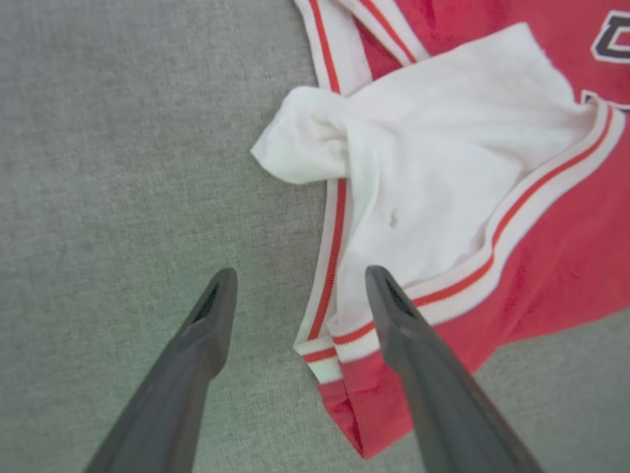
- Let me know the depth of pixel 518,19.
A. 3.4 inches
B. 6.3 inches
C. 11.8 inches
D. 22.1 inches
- B
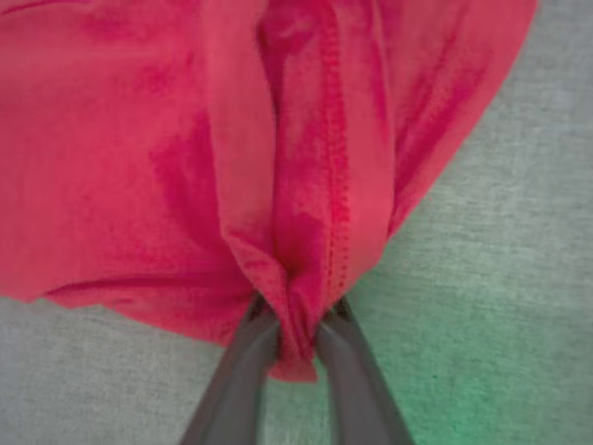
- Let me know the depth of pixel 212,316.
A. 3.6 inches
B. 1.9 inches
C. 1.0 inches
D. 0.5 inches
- A
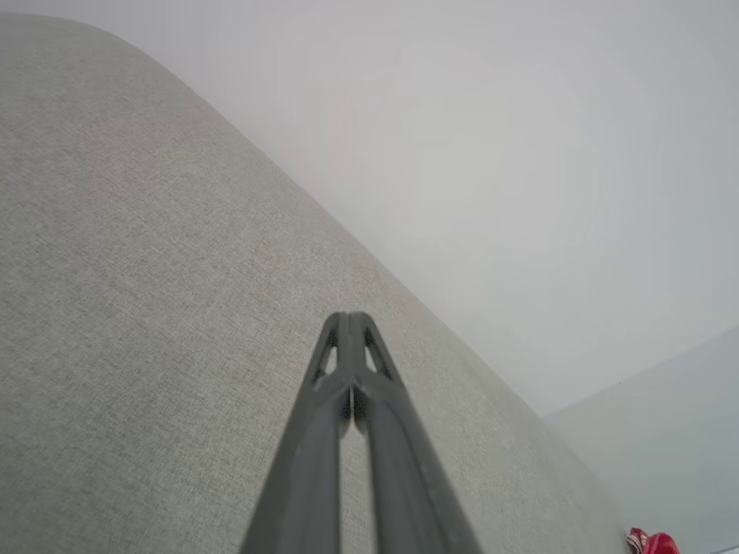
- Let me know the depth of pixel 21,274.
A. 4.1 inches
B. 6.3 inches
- B
